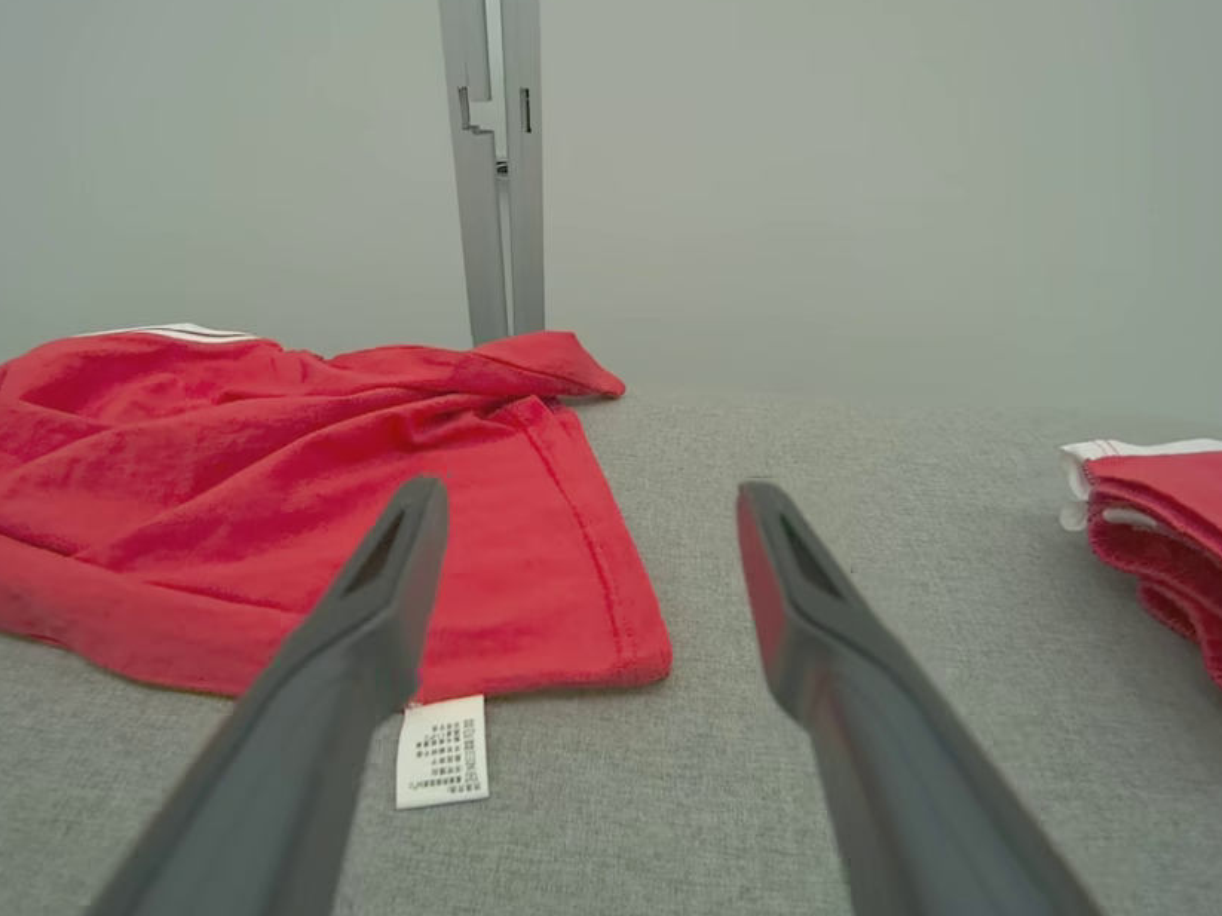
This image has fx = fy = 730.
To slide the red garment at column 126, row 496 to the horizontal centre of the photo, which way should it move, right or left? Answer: Right.
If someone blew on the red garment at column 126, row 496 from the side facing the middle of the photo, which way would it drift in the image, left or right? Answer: Left.
